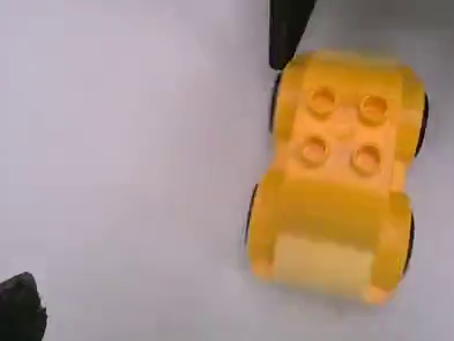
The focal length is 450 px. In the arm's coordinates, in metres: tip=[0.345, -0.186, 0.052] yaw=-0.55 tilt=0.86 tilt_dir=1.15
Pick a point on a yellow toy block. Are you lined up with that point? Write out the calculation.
Yellow toy block: at (330, 223)
Going straight down, the gripper lands at: (295, 307)
Gap right in the image ~ 0.015 m
Gap up in the image ~ 0.025 m
Image right, in the arm's axes = (cos(yaw), sin(yaw)) = (cos(-0.55), sin(-0.55)) = (0.853, -0.523)
Image up, in the arm's axes = (-sin(yaw), cos(yaw)) = (0.523, 0.853)
Move = gap right * image right + gap up * image up = 0.015 * (0.853, -0.523) + 0.025 * (0.523, 0.853) = (0.026, 0.013) m
Goal = tip + move = (0.345, -0.186) + (0.026, 0.013) = (0.371, -0.173) m
Length of the move = sqrt(0.026**2 + 0.013**2) = 0.029 m
Lined up (within 0.02 m)? 0.029 >= 0.02, so no
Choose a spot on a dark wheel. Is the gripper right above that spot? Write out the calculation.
Dark wheel: at (423, 128)
Going straight down, the gripper lands at: (295, 307)
Gap right in the image ~ 0.053 m
Gap up in the image ~ 0.062 m
Image right, in the arm's axes = (cos(yaw), sin(yaw)) = (cos(-0.55), sin(-0.55)) = (0.853, -0.523)
Image up, in the arm's axes = (-sin(yaw), cos(yaw)) = (0.523, 0.853)
Move = gap right * image right + gap up * image up = 0.053 * (0.853, -0.523) + 0.062 * (0.523, 0.853) = (0.078, 0.025) m
Goal = tip + move = (0.345, -0.186) + (0.078, 0.025) = (0.423, -0.161) m
Length of the move = sqrt(0.078**2 + 0.025**2) = 0.082 m
Lined up (within 0.02 m)? 0.082 >= 0.02, so no
